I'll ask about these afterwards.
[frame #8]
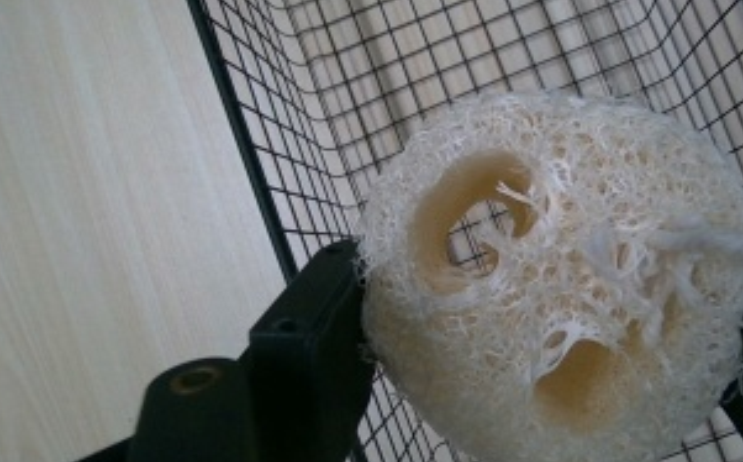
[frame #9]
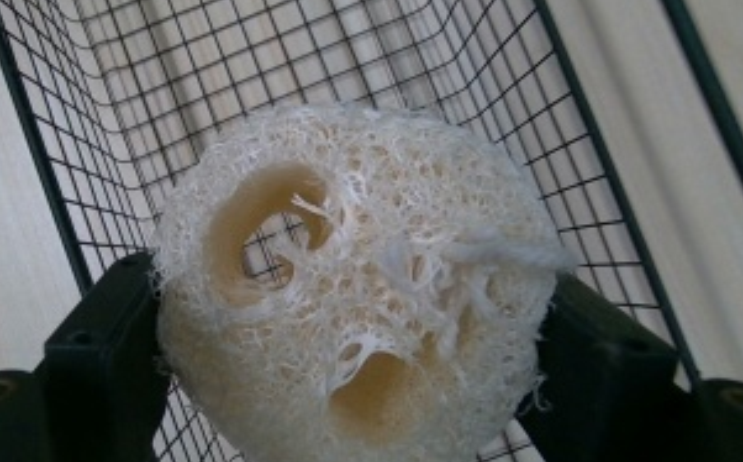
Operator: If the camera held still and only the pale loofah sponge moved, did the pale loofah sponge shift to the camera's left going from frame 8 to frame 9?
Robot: yes
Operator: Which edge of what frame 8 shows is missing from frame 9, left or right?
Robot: left
